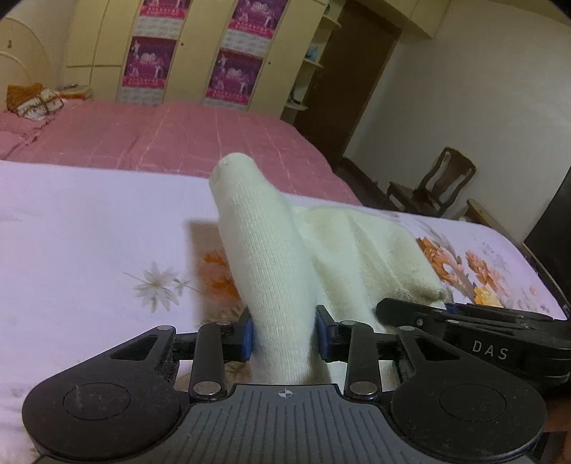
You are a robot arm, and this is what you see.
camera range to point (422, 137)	2.3 m
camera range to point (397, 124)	2.6 m
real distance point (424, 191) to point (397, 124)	0.9 m
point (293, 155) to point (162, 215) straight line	1.2 m
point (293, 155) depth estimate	1.4 m
